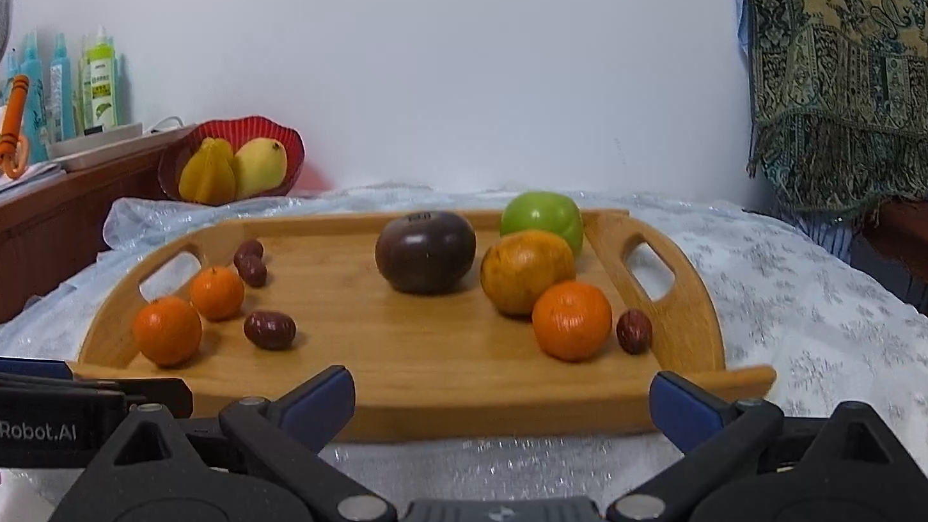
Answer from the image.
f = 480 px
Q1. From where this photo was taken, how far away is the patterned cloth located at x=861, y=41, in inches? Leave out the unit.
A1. 21.4

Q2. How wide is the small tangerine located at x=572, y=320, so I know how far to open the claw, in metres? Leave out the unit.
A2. 0.039

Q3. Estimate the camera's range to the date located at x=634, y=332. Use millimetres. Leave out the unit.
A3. 231

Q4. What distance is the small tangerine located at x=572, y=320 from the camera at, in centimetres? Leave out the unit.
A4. 22.3

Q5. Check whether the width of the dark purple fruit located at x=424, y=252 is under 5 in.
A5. yes

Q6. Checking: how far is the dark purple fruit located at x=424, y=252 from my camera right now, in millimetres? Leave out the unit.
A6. 284

